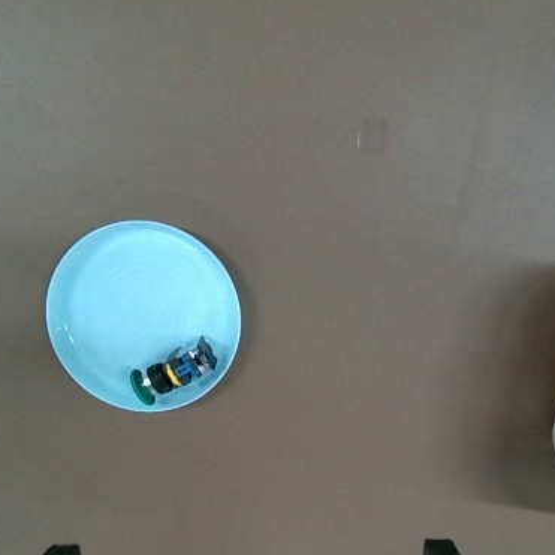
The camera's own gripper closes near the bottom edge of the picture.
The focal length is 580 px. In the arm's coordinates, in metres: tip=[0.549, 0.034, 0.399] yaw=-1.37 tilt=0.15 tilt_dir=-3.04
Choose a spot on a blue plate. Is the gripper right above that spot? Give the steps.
Blue plate: pixel (136, 289)
Where the gripper would land: (288, 298)
Error right in the picture ≈ -0.147 m
Error up in the picture ≈ 0.011 m
Picture right, in the arm's axes = (cos(yaw), sin(yaw)) = (cos(-1.37), sin(-1.37)) = (0.199, -0.980)
Picture up, in the arm's axes = (-sin(yaw), cos(yaw)) = (0.980, 0.199)
Move = error right * picture right + error up * picture up = -0.147 * (0.199, -0.980) + 0.011 * (0.980, 0.199) = (-0.018, 0.146) m
New position = tip + move = (0.549, 0.034) + (-0.018, 0.146) = (0.531, 0.180) m
Length of the move = sqrt((-0.018)^2 + 0.146^2) = 0.147 m
Lined up (within 0.02 m)? 0.147 >= 0.02, so no
